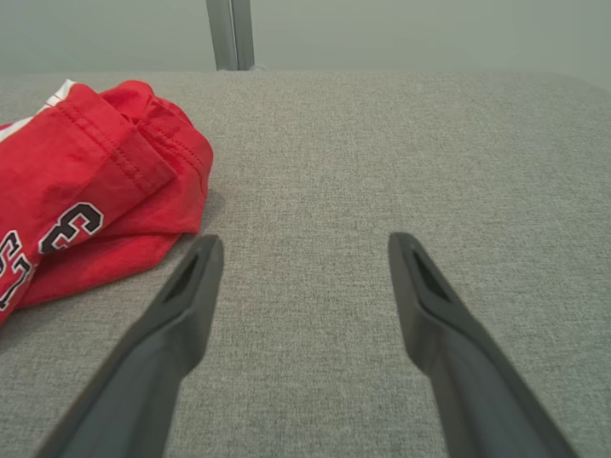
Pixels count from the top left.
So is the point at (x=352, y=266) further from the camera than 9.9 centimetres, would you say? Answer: yes
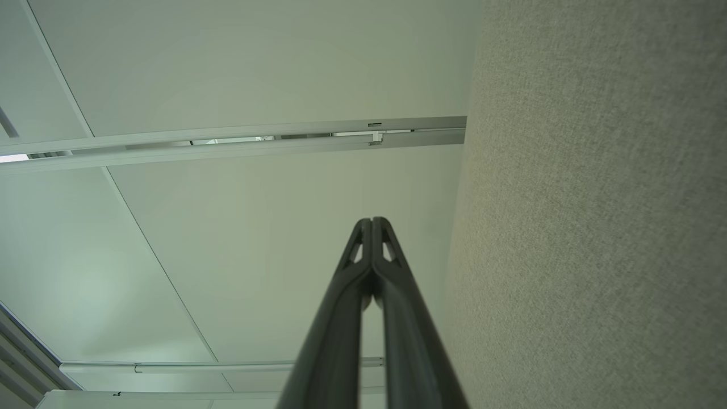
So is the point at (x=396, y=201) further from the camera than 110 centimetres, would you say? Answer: no
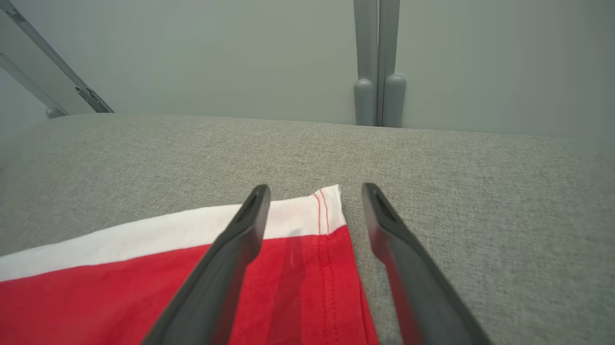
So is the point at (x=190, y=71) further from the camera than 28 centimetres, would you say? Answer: yes
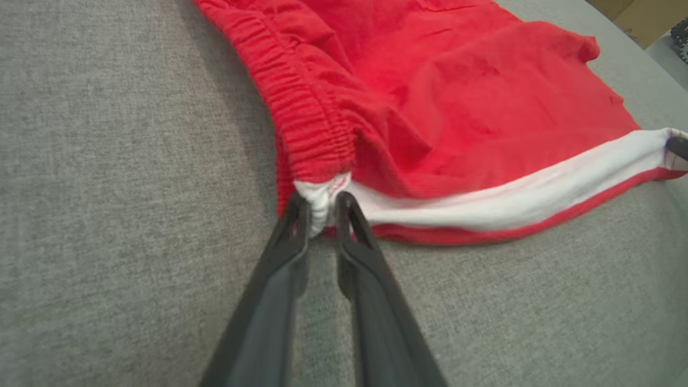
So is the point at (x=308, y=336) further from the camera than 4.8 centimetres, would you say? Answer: yes
